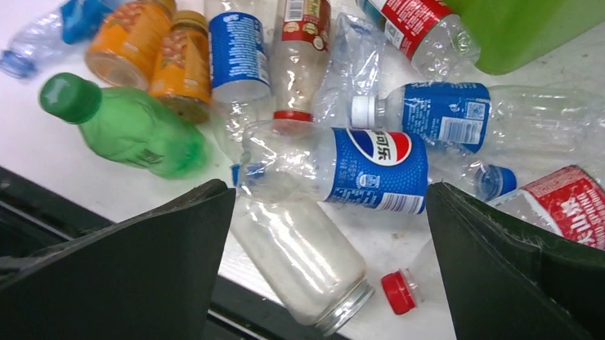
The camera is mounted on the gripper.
Interpolating halfway from the lid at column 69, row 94 toward the jar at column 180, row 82, is the new point to the right or left of where you started?
a. left
b. right
b.
Someone ordered these by distance from the lens, farthest first: the jar, then the lid. Is that wrong or correct?
a. correct
b. wrong
a.
If the green bottle at column 134, row 131 and the lid were each laid flat in a case, which would need the longer case, the lid or the green bottle at column 134, row 131?
a. the green bottle
b. the lid
a.
In 'from the camera, the lid is on the ___ of the jar', which option is incorrect, right or left?
a. right
b. left
a.
With the green bottle at column 134, row 131 in the right hand and the lid in the left, each pinched across its width, which hand has the larger gap between its fingers, right arm or left arm?
a. left arm
b. right arm
b.
If the robot was trying to centre the green bottle at column 134, row 131, did its aim overshoot to the right?
a. yes
b. no
a.
